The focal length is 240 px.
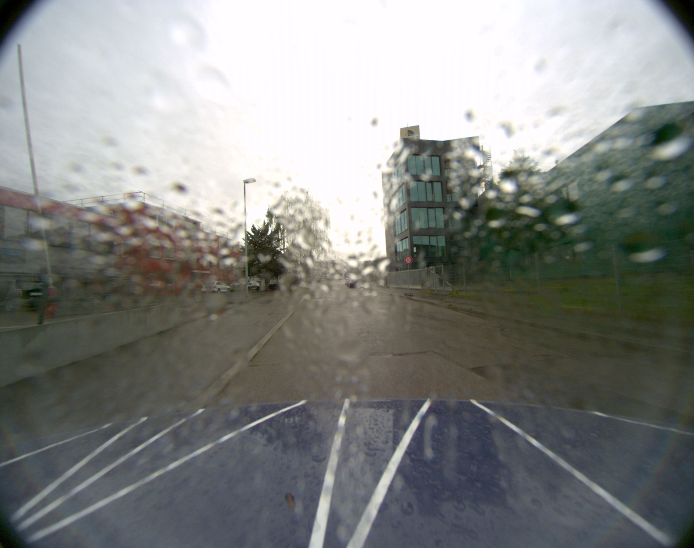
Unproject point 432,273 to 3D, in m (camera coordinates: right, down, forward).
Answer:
(6.46, -0.27, 18.78)

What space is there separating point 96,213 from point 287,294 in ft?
49.3

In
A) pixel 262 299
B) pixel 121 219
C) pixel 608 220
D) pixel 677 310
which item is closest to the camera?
pixel 677 310

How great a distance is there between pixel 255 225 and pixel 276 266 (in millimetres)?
5744

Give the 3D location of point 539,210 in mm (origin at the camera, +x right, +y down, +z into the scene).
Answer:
(10386, -3588, 13215)

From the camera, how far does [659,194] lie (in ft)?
38.0

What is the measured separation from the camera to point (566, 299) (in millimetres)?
10052

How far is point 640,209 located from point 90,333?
21.1 meters

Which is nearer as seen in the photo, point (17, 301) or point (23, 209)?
point (17, 301)

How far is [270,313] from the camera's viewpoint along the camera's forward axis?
467 inches

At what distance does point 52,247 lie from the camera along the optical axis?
1503 centimetres

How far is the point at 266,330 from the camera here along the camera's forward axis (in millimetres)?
7961

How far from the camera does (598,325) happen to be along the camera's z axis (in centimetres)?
680

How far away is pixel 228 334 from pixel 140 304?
14.8 metres

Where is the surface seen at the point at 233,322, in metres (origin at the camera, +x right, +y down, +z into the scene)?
(-4.51, 1.79, 9.60)

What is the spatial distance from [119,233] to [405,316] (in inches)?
1158

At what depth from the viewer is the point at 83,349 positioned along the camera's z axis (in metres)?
4.65

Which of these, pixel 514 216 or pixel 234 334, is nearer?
pixel 234 334

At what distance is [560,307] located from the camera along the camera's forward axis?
30.3 ft

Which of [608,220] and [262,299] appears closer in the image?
[608,220]

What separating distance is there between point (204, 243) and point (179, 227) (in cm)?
815

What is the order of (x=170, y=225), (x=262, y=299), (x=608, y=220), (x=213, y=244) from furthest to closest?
(x=213, y=244) > (x=170, y=225) > (x=262, y=299) > (x=608, y=220)

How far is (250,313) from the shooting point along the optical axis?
11.8 metres
